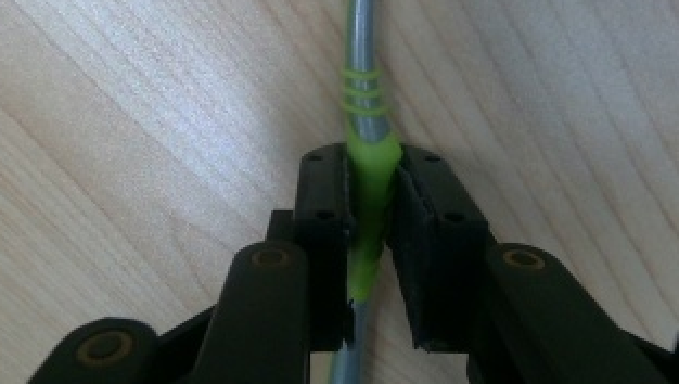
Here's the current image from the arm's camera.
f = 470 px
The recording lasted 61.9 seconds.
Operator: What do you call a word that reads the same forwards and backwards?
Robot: A palindrome
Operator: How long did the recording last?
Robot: The recording lasted 61.9 seconds.
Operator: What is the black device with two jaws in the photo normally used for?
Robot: Gripping and holding things
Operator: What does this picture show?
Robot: A black gripper has its jaws on either side of a slim grey-and-green item, above a pale surface with a wood grain.
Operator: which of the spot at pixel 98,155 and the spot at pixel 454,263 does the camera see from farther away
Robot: the spot at pixel 98,155
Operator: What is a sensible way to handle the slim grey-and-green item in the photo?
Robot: Hold it firmly by its thicker green section without squeezing too hard.
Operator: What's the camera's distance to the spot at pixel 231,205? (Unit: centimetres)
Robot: Somewhere near 11.0 centimetres.
